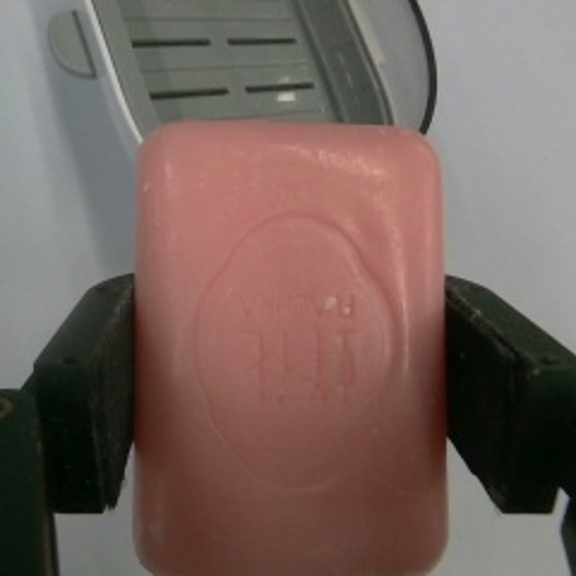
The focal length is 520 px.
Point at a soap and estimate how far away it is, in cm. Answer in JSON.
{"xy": [289, 486], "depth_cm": 8.0}
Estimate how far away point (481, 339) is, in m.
0.076
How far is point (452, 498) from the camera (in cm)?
17.2
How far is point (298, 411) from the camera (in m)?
0.080
